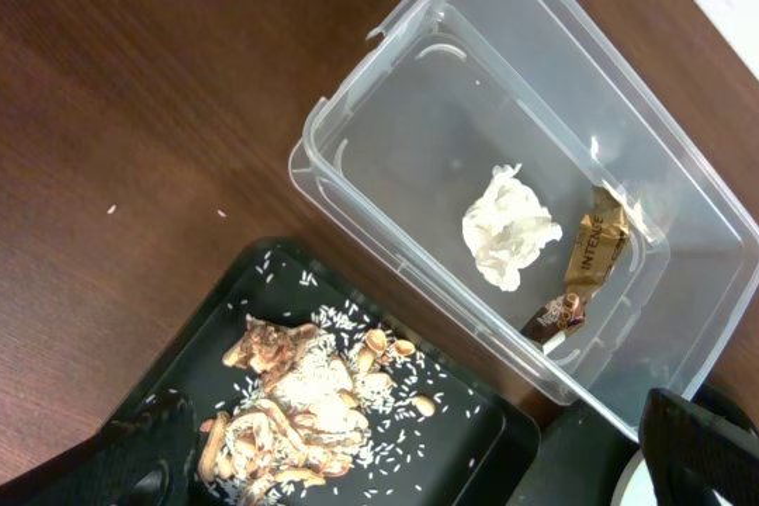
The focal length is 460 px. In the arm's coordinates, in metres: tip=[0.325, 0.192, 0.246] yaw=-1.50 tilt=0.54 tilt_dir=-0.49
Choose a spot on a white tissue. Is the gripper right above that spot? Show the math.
White tissue: pixel (510, 229)
Spot straight below the gripper: (314, 297)
Error right in the image: about 0.142 m
Error up in the image: about 0.052 m
Image right, in the arm's axes = (cos(yaw), sin(yaw)) = (cos(-1.50), sin(-1.50)) = (0.071, -0.997)
Image up, in the arm's axes = (-sin(yaw), cos(yaw)) = (0.997, 0.071)
Move = error right * image right + error up * image up = 0.142 * (0.071, -0.997) + 0.052 * (0.997, 0.071) = (0.062, -0.138) m
Goal = tip + move = (0.325, 0.192) + (0.062, -0.138) = (0.387, 0.054) m
Length of the move = sqrt(0.062^2 + (-0.138)^2) = 0.151 m
Lined up (within 0.02 m)? 0.151 >= 0.02, so no
